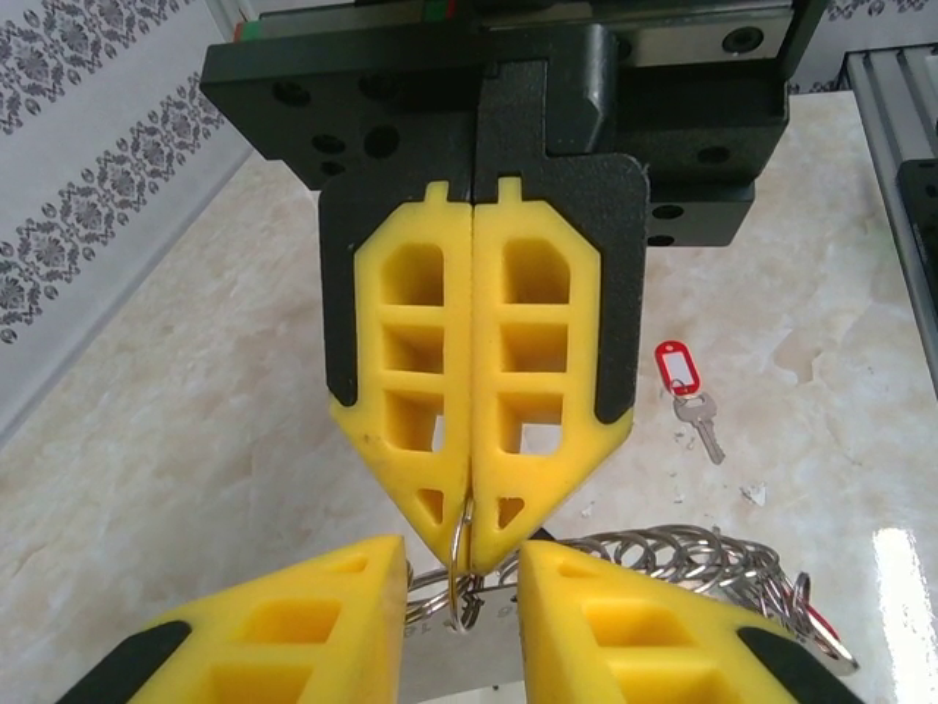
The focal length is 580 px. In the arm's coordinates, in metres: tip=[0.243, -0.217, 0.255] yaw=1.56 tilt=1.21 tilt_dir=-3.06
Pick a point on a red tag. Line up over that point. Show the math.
Red tag: at (671, 355)
Going straight down, the gripper lands at: (465, 570)
Offset right in the image ≈ 0.096 m
Offset up in the image ≈ 0.241 m
Image right, in the arm's axes = (cos(yaw), sin(yaw)) = (cos(1.56), sin(1.56)) = (0.011, 1.000)
Image up, in the arm's axes = (-sin(yaw), cos(yaw)) = (-1.000, 0.011)
Move = offset right × image right + offset up × image up = 0.096 × (0.011, 1.000) + 0.241 × (-1.000, 0.011) = (-0.240, 0.099) m
Target = tip + move = (0.243, -0.217) + (-0.240, 0.099) = (0.003, -0.118) m
Length of the move = √((-0.240)² + 0.099²) = 0.260 m
Already lined up (within 0.02 m)? 0.260 ≥ 0.02, so no
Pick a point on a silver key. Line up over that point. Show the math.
Silver key: at (698, 409)
Going straight down, the gripper lands at: (465, 570)
Offset right in the image ≈ 0.102 m
Offset up in the image ≈ 0.193 m
Image right, in the arm's axes = (cos(yaw), sin(yaw)) = (cos(1.56), sin(1.56)) = (0.011, 1.000)
Image up, in the arm's axes = (-sin(yaw), cos(yaw)) = (-1.000, 0.011)
Move = offset right × image right + offset up × image up = 0.102 × (0.011, 1.000) + 0.193 × (-1.000, 0.011) = (-0.192, 0.104) m
Target = tip + move = (0.243, -0.217) + (-0.192, 0.104) = (0.051, -0.113) m
Length of the move = √((-0.192)² + 0.104²) = 0.218 m
Already lined up (within 0.02 m)? 0.218 ≥ 0.02, so no
